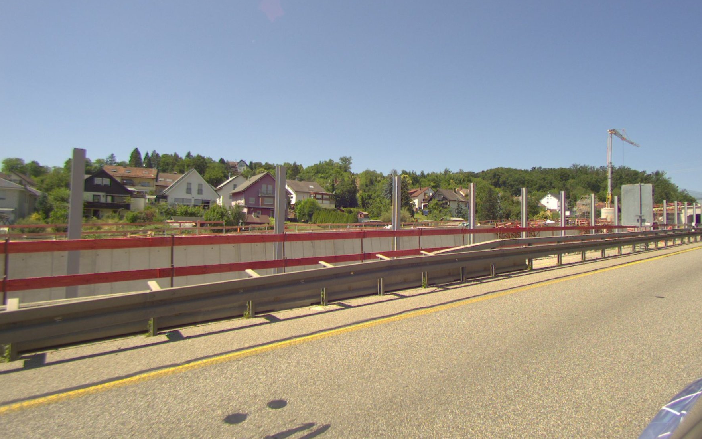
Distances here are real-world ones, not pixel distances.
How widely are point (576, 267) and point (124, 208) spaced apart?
2984 inches

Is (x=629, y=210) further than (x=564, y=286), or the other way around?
(x=629, y=210)

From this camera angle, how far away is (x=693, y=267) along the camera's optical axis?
11.5 meters

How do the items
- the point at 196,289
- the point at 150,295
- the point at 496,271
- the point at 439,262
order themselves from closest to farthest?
the point at 439,262
the point at 496,271
the point at 150,295
the point at 196,289

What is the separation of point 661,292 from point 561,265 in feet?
14.7

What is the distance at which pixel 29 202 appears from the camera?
67450mm

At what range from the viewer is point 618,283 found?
28.8 ft

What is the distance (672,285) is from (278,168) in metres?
10.2

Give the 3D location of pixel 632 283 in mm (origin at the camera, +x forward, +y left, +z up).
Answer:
(8803, -6318, -1372)

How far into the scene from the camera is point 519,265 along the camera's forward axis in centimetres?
1115

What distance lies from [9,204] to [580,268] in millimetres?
72663

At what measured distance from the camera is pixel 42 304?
81.4 feet

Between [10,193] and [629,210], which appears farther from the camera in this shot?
[10,193]

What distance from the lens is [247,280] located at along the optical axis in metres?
33.2

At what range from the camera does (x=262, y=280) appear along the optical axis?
34.1 m

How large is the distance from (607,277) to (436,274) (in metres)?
4.49

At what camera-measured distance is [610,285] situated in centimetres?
858

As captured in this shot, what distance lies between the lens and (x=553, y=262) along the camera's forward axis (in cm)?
1298

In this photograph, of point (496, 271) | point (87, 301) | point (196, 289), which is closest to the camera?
point (496, 271)

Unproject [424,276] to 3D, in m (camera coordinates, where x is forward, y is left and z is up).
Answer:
(8.50, -1.58, -1.18)

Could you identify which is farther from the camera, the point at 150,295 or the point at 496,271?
the point at 150,295

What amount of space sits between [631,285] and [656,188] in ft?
45.5

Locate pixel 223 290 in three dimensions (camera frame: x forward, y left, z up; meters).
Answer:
(31.87, 10.15, -5.45)
